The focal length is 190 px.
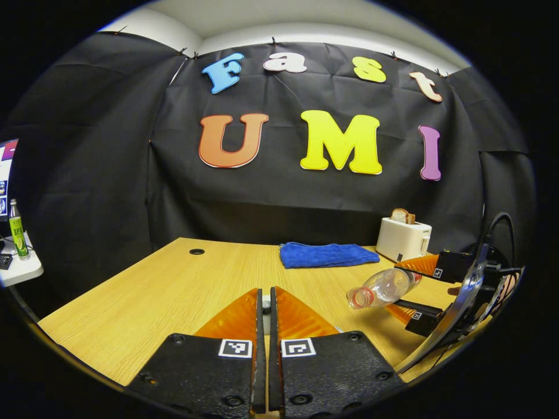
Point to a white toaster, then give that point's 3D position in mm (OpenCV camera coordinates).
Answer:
[403,238], at (401, 104, 486)

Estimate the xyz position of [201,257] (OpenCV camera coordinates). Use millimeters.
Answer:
(-228, 162, 492)

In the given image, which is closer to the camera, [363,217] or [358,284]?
[358,284]

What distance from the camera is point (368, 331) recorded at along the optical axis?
0.706ft

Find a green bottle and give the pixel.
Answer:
(17,230)

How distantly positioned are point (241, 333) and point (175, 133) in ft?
2.766

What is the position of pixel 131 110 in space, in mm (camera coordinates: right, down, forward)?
(-617, -485, 469)

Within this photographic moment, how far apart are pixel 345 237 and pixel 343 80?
2.610ft

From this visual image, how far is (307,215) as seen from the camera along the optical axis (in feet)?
2.142

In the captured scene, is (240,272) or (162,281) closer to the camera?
(162,281)

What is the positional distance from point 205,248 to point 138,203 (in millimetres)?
373

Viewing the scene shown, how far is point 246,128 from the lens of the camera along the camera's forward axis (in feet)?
2.189

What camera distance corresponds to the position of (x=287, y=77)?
63.0 cm

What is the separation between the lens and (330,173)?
0.647m

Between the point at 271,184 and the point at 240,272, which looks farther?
the point at 271,184

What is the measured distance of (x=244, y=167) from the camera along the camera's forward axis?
2.171ft

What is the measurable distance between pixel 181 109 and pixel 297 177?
648mm

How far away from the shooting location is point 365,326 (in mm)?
232

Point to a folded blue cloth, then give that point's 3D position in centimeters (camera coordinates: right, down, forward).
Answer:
(324, 254), at (14.3, 15.9, 54.9)

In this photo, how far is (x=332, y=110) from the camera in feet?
2.046
